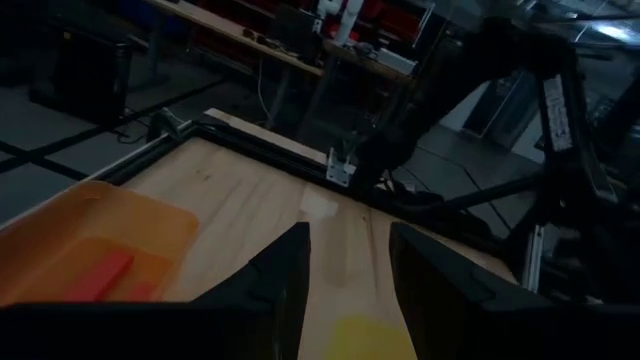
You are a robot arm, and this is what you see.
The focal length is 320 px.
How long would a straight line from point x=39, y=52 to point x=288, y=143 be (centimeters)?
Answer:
Around 226.2 centimeters
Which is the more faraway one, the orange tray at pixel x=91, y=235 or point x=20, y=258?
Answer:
The orange tray at pixel x=91, y=235
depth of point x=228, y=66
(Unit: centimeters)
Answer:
Around 363.1 centimeters
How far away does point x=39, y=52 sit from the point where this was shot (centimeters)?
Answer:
Around 205.0 centimeters
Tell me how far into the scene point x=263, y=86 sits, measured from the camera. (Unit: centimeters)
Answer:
Around 306.6 centimeters
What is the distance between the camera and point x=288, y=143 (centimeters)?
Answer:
Around 79.1 centimeters
